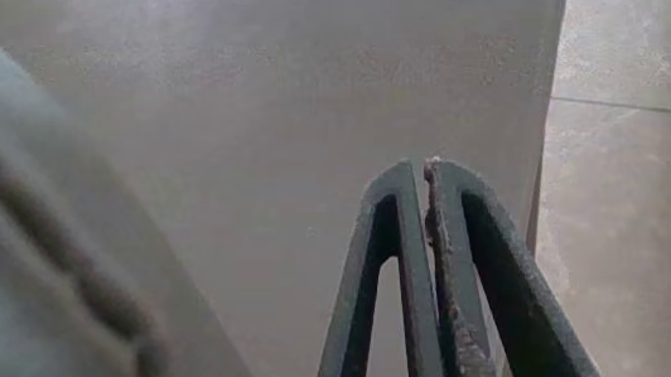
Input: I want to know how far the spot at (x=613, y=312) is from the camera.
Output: About 0.854 meters.
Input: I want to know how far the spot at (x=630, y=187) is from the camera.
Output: About 0.956 meters.
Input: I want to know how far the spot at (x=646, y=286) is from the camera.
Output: About 0.867 meters.
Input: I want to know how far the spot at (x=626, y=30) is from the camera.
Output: About 1.133 meters.
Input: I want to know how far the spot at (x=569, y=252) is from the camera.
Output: About 0.910 meters.
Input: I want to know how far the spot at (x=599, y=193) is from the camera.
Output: About 0.957 meters.
